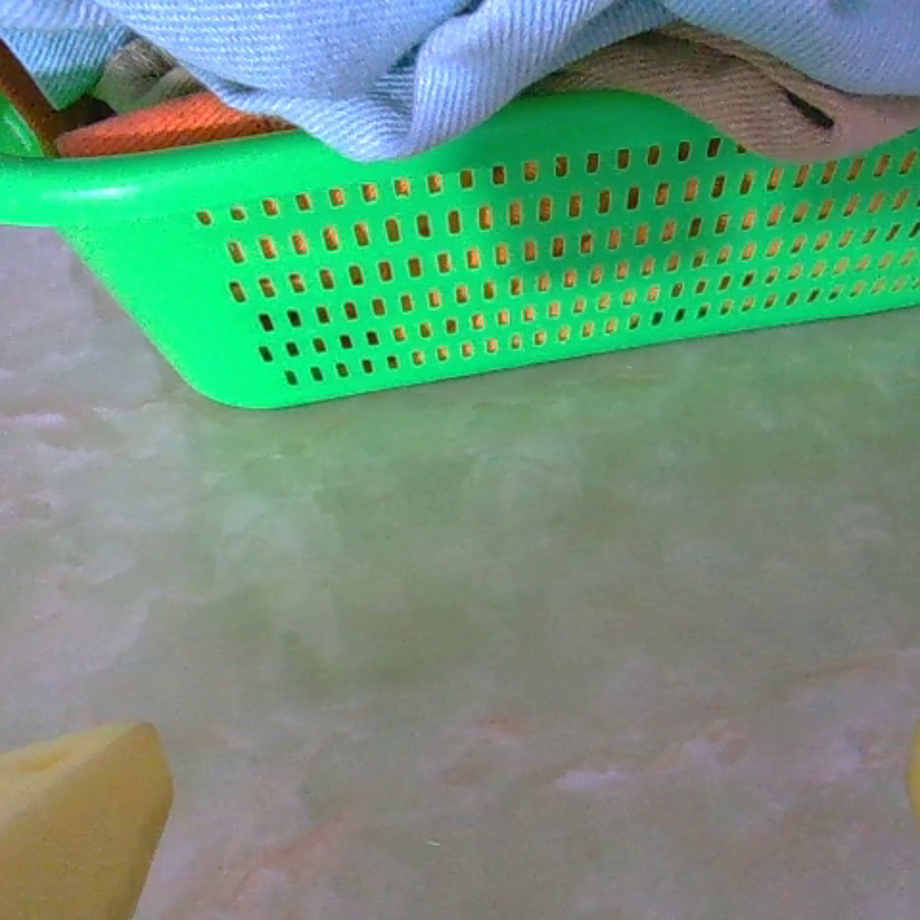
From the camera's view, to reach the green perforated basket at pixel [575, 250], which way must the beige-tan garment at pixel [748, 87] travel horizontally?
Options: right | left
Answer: left
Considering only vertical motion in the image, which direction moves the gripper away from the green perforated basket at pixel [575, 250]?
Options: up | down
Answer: down
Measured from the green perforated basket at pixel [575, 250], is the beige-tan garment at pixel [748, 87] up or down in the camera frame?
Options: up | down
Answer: up
